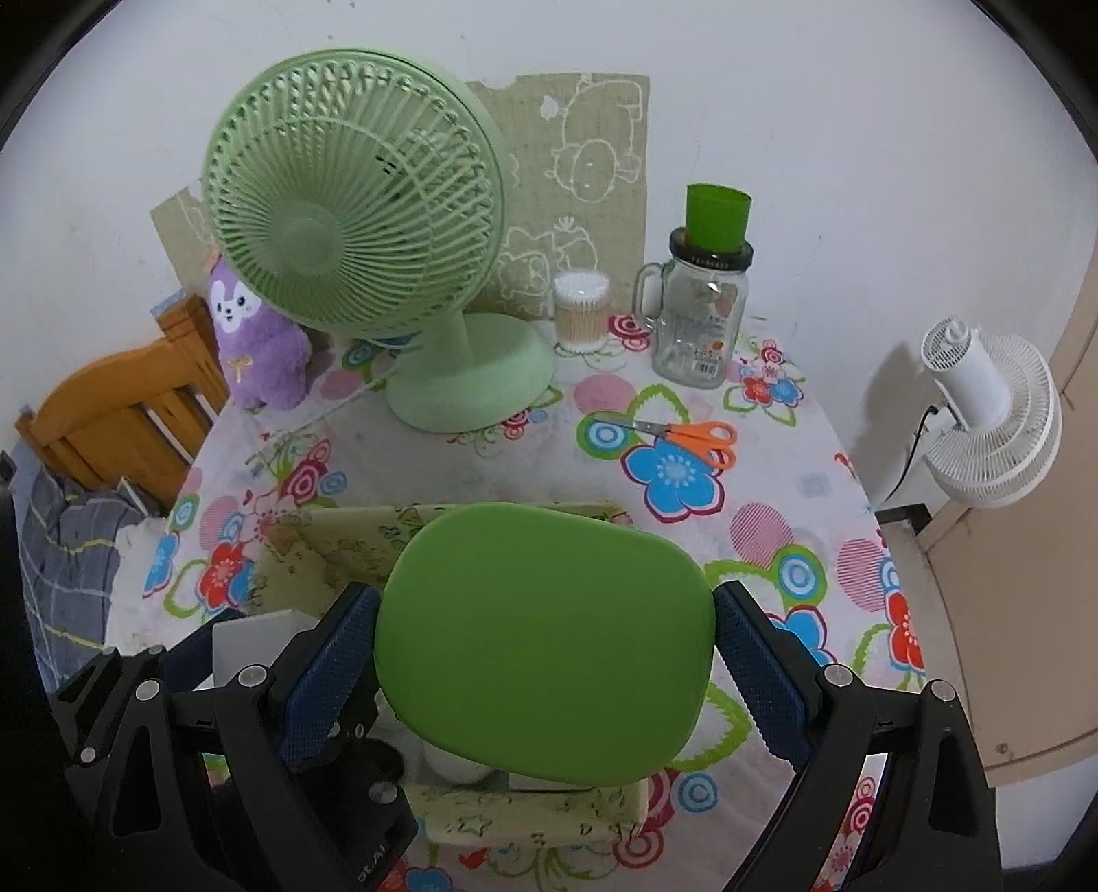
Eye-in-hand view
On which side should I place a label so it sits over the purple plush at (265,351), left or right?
left
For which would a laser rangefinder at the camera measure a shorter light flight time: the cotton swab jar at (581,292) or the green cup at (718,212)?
the green cup
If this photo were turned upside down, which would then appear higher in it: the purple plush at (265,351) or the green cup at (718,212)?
the purple plush
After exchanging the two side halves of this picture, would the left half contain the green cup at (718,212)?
yes
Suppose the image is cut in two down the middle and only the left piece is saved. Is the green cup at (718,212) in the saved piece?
no
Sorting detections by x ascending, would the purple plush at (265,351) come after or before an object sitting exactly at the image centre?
before
